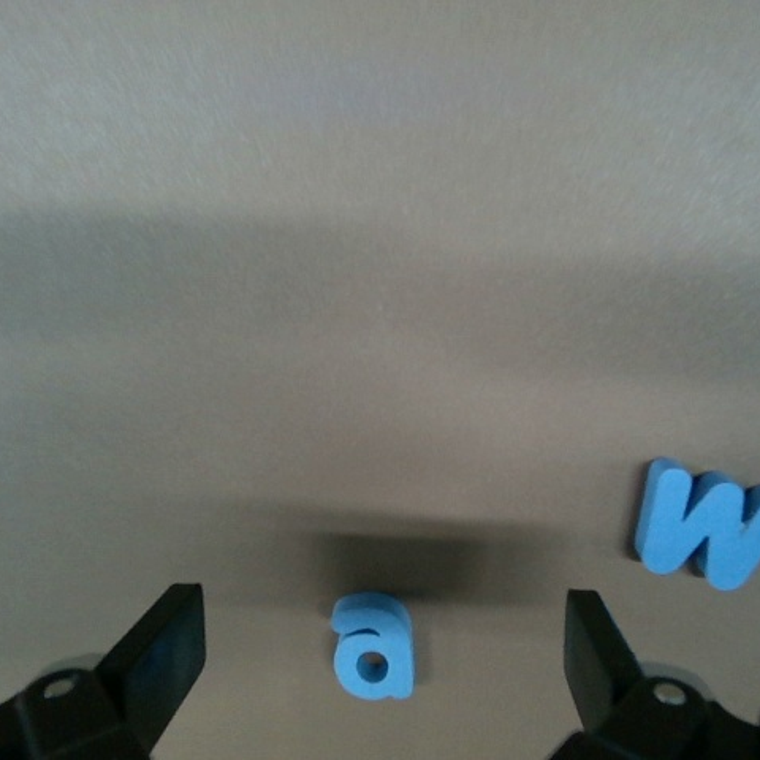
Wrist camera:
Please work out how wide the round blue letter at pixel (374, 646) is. ~0.9 in.
